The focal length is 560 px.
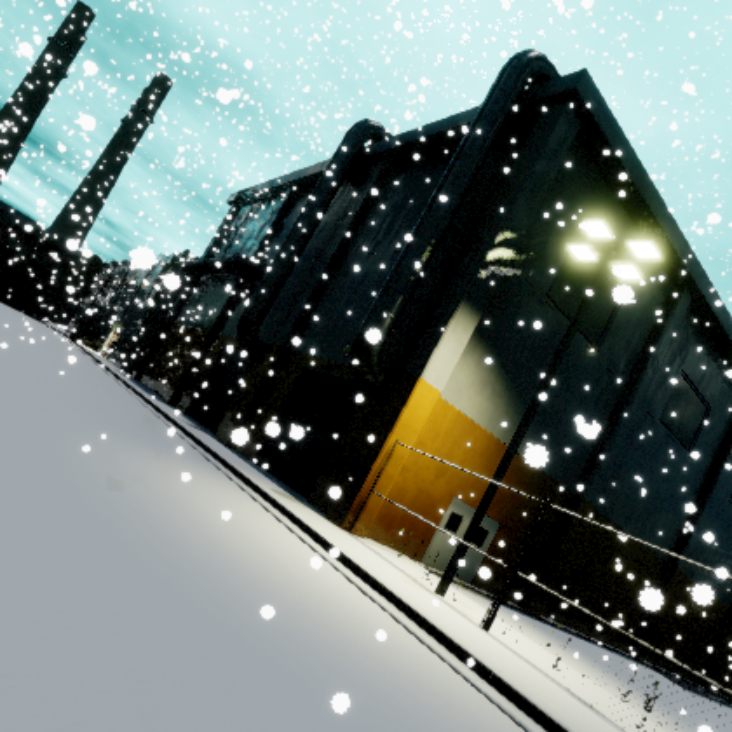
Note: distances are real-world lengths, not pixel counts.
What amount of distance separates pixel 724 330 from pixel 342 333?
17.2m

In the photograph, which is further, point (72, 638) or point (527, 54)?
point (527, 54)

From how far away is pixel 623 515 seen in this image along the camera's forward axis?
24299mm

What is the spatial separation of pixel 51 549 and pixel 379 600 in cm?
607

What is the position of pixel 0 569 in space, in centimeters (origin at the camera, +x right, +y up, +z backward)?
(-278, -157, -425)

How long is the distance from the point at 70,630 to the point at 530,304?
1771 cm

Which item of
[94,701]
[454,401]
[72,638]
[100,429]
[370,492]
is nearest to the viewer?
[94,701]

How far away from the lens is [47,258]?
80.4 m

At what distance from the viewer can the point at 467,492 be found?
18.8m

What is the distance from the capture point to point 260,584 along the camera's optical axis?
23.8 ft

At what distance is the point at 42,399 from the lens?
43.0ft

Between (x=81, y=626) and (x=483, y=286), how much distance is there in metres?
15.1

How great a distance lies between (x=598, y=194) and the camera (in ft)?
66.8

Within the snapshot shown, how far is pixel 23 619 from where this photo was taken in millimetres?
3690

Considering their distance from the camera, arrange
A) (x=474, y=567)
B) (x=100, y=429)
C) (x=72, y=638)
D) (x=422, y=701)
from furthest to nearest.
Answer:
(x=474, y=567) → (x=100, y=429) → (x=422, y=701) → (x=72, y=638)

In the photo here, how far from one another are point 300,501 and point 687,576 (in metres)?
23.7

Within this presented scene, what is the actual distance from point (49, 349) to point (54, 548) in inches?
1132

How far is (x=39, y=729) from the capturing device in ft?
9.01

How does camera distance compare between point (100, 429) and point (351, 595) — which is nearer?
point (351, 595)

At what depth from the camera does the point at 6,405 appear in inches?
412

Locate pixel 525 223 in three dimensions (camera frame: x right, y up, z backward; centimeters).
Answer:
(508, 438, -1793)

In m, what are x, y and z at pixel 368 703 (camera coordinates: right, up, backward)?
(0.03, -3.29, -5.12)

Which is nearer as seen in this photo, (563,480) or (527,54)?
(527,54)
